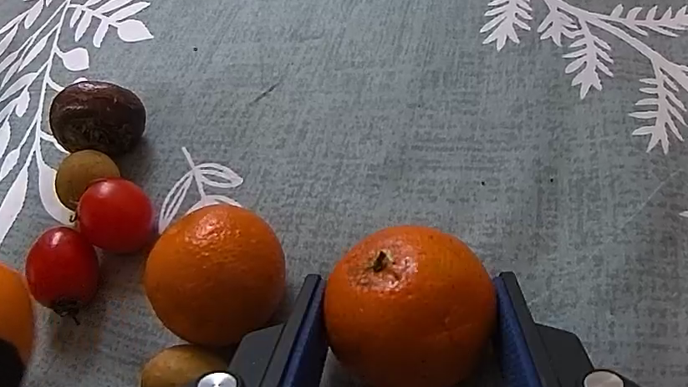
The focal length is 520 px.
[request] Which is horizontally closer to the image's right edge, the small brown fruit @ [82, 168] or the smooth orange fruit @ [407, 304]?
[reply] the smooth orange fruit
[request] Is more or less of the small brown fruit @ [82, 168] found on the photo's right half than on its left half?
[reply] less
